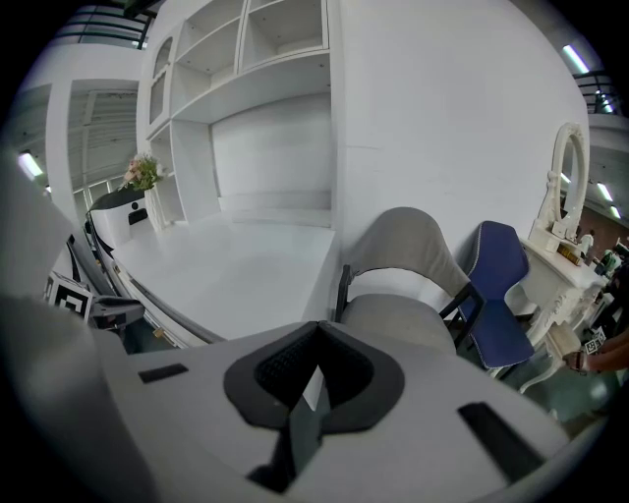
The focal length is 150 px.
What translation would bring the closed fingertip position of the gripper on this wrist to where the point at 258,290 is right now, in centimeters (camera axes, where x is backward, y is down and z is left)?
(-11.3, 0.7, 8.8)

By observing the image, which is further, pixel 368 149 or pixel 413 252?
pixel 413 252

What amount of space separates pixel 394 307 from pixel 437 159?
63.9 centimetres

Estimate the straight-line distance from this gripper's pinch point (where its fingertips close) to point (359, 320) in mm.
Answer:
479

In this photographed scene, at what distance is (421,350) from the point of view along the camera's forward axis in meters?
0.060

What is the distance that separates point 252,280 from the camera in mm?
239

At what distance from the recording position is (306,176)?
0.612 meters

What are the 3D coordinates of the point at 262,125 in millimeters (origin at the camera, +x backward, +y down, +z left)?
(-534, -582, 259)

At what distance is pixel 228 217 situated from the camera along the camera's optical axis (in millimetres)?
627

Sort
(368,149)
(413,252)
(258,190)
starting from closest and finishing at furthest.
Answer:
(368,149)
(413,252)
(258,190)

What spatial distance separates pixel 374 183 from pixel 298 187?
0.336 meters

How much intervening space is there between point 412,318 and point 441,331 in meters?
0.129

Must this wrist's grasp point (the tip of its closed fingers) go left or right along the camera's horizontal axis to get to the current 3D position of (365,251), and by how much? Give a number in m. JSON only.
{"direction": "right", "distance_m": 0.186}

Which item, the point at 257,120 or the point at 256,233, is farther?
the point at 257,120

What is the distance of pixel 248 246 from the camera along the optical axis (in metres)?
0.359

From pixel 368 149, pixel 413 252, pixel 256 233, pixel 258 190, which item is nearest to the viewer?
pixel 256 233

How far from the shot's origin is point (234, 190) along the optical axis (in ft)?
2.358

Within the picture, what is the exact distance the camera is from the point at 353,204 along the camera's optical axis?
0.621m

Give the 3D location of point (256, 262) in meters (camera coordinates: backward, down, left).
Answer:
(-0.289, 0.022, 0.129)

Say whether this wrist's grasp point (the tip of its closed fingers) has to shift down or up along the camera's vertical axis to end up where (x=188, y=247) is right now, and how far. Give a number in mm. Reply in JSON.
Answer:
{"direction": "up", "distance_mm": 68}

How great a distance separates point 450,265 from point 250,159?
1022 mm

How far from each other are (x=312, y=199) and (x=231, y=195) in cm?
47.9

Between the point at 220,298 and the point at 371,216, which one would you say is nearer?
the point at 220,298

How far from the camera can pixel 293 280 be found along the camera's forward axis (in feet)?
0.794

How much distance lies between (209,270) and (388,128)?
738mm

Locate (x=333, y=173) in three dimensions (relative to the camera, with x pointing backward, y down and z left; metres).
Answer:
(-0.364, -0.208, -0.037)

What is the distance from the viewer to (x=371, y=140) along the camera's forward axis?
48.6 cm
